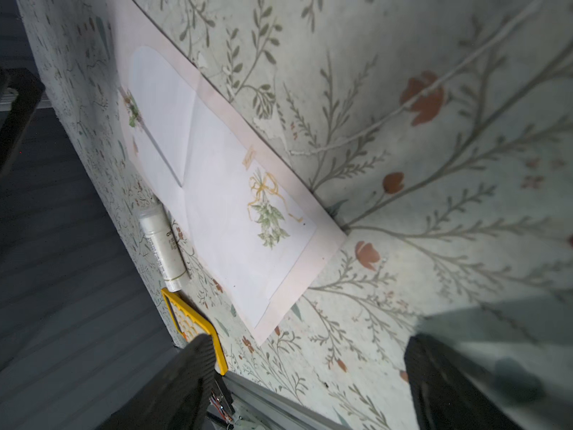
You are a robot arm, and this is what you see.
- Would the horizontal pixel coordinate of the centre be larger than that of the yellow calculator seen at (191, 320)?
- Yes.
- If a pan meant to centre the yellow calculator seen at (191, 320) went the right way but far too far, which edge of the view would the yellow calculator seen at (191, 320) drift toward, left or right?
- Right.
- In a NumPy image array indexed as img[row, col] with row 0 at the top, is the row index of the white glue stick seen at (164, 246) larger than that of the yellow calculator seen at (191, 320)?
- No.
